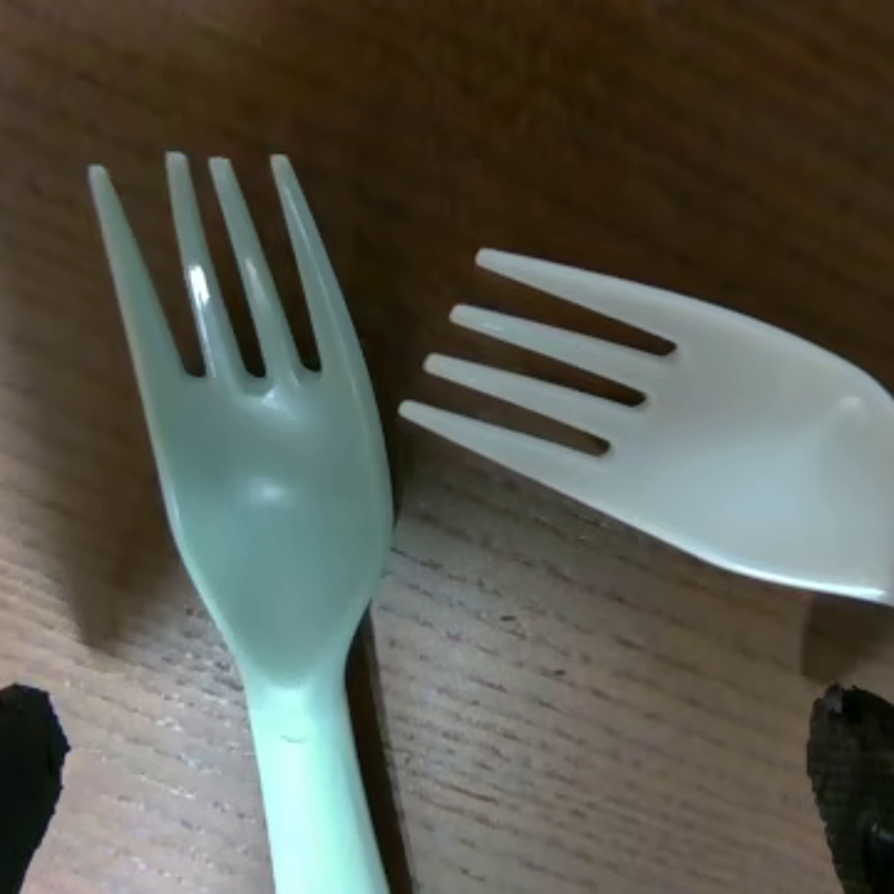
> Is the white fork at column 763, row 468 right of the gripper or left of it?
right
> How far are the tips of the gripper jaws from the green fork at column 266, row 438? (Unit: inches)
1.5 inches
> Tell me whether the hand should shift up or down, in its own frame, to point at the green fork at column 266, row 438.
up
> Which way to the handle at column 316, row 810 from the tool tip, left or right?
left
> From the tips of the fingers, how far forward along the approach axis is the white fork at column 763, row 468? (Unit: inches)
0.3 inches
